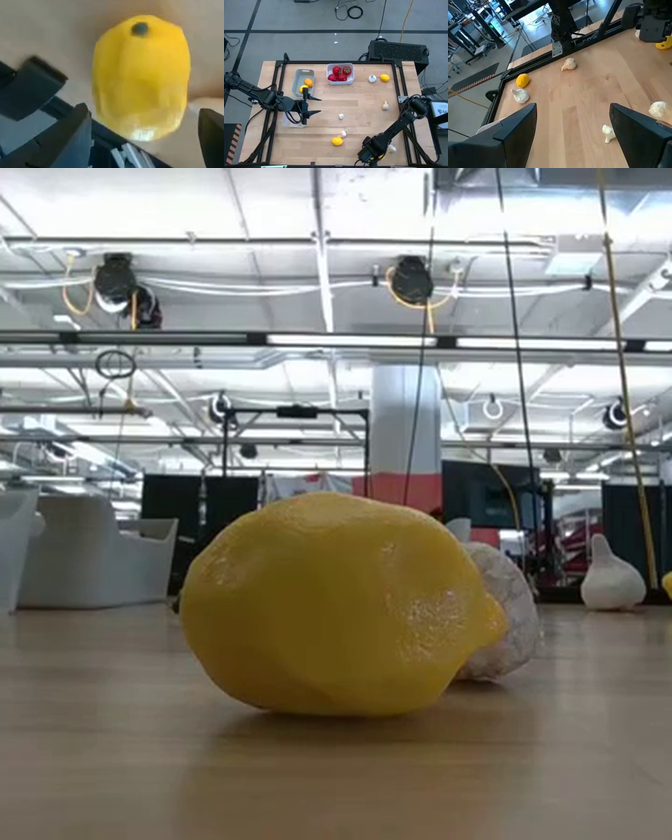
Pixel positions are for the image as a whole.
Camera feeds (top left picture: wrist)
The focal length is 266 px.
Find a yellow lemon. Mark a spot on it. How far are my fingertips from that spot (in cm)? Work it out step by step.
Where the fingertips would meet: pixel (149, 117), depth ~ 10.9 cm
Yellow lemon: pixel (140, 76), depth ~ 10.2 cm
Forward = object depth - fingertip depth = 10.2 - 10.9 = -0.7 cm
Right of the fingertips ~ -0.4 cm
Down from the fingertips ~ -1.7 cm
Total distance = sqrt(forward**2 + right**2 + down**2) = sqrt((-0.7)**2 + (-0.4)**2 + (-1.7)**2) = 1.9 cm
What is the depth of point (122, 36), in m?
0.105
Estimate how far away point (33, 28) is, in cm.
13.3
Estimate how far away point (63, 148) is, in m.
0.069
